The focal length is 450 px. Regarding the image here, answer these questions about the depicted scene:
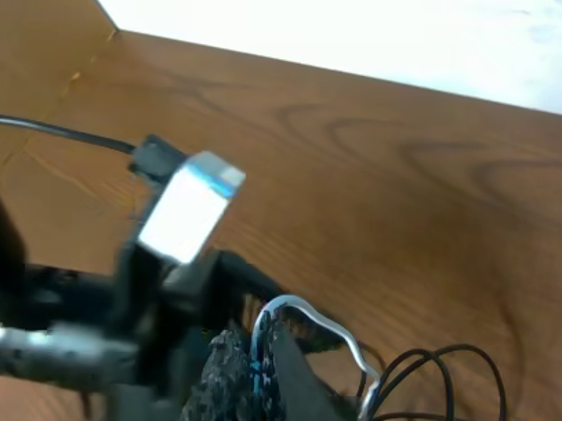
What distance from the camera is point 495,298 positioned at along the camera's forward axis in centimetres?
47.7

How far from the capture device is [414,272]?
1.684 ft

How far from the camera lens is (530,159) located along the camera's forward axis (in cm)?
53.6

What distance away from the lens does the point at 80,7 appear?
0.882 m

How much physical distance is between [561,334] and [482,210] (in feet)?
0.477

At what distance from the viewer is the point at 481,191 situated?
1.755ft

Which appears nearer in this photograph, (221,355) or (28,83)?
(221,355)

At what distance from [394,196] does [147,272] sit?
0.418m

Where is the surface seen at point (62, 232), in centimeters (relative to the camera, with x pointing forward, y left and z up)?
(71.6, 36.3, -3.7)

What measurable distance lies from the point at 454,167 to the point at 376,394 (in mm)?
280

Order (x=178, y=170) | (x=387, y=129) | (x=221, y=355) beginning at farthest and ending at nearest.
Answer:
1. (x=387, y=129)
2. (x=178, y=170)
3. (x=221, y=355)

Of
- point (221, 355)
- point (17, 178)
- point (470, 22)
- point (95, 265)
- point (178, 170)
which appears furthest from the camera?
point (17, 178)

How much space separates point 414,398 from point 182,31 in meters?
0.725

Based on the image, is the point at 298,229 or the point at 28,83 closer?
the point at 298,229

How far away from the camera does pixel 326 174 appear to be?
0.612 metres

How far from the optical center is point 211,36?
2.621ft

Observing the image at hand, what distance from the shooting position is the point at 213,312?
23.5cm

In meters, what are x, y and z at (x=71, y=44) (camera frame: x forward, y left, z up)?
(0.895, 0.441, 0.348)

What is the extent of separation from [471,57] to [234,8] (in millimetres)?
362

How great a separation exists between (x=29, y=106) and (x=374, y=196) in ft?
2.385

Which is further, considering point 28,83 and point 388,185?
point 28,83

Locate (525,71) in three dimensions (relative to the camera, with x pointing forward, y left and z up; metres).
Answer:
(0.524, -0.274, 0.158)

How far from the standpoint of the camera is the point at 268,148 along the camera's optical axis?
66.5 cm
